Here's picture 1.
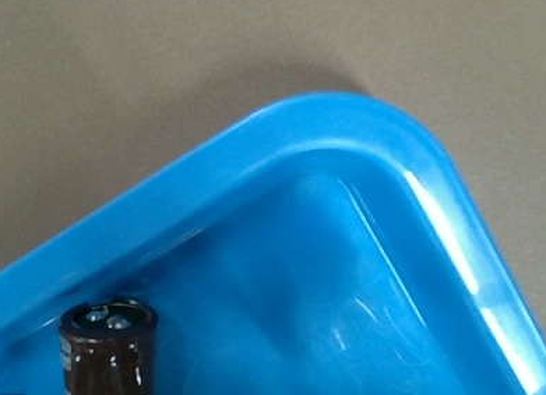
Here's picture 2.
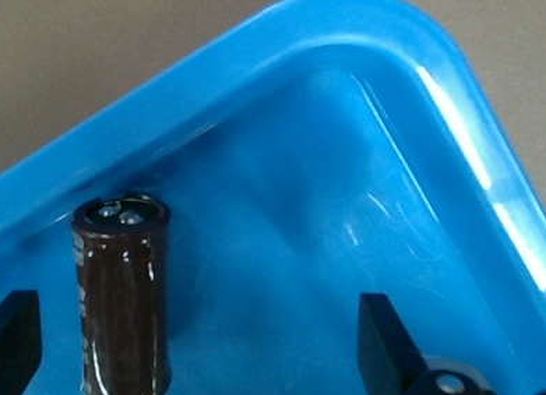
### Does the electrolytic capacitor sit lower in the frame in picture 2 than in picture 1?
no

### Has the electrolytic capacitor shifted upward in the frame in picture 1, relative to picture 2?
no

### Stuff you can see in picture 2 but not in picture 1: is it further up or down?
down

